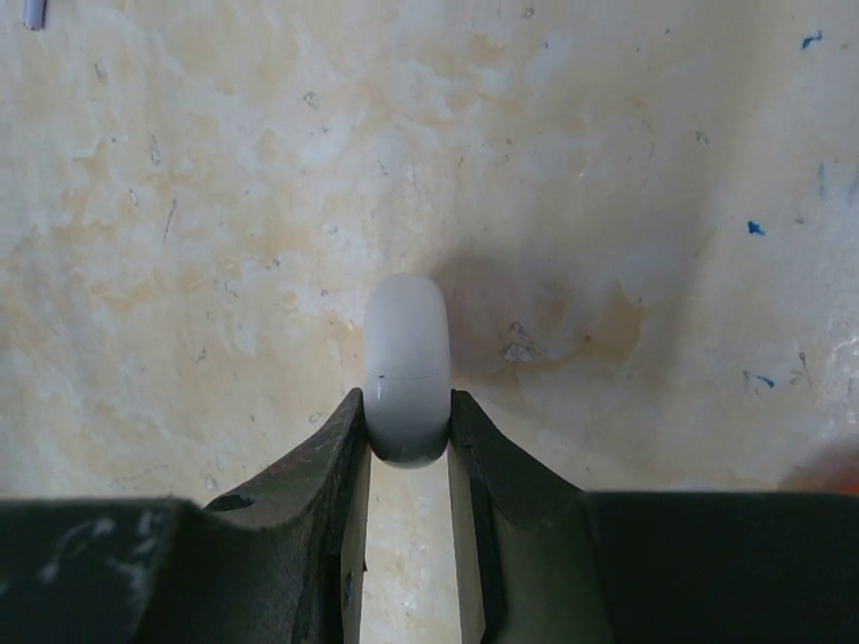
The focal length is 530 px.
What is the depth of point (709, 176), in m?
0.11
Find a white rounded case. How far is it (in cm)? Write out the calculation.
Position in the image: (407, 352)
Edges: (406, 275), (406, 467)
Apparent size = 467 − 275 = 192 px
True size ≈ 4.5 cm
Distance from the camera = focal length × true size / apparent size = 530 × 4.5 / 192 = 12.4 cm
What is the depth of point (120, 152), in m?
0.21
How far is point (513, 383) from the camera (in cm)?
14.9
